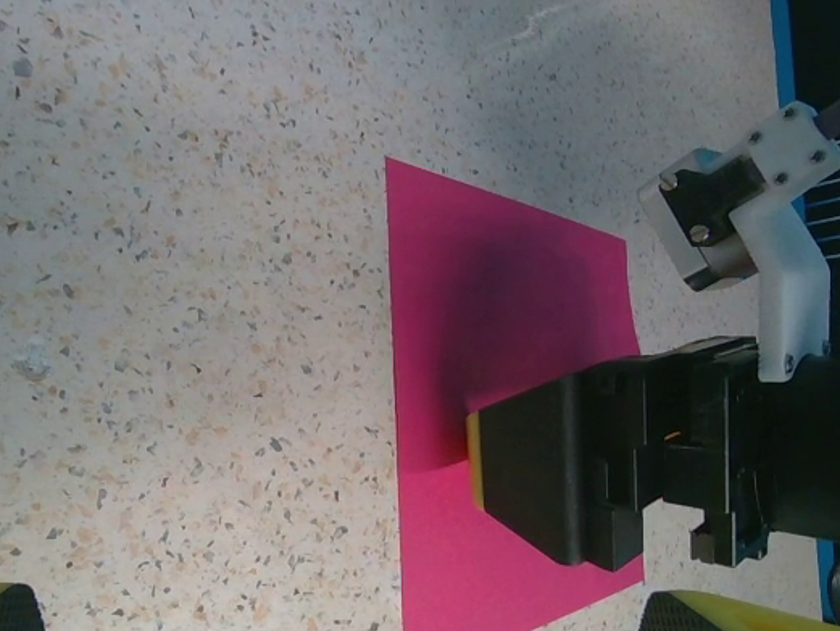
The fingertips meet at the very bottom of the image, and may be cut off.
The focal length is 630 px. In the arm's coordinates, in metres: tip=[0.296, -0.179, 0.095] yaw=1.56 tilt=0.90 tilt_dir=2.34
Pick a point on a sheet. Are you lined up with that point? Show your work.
Sheet: at (508, 291)
Going straight down, the gripper lands at: (114, 549)
Offset right in the picture ≈ 0.170 m
Offset up in the picture ≈ 0.095 m
Picture right, in the arm's axes = (cos(yaw), sin(yaw)) = (cos(1.56), sin(1.56)) = (0.011, 1.000)
Picture up, in the arm's axes = (-sin(yaw), cos(yaw)) = (-1.000, 0.011)
Move = offset right × picture right + offset up × picture up = 0.170 × (0.011, 1.000) + 0.095 × (-1.000, 0.011) = (-0.093, 0.171) m
Target = tip + move = (0.296, -0.179) + (-0.093, 0.171) = (0.203, -0.008) m
Distance to move = √((-0.093)² + 0.171²) = 0.195 m
Lined up (within 0.02 m)? 0.195 ≥ 0.02, so no
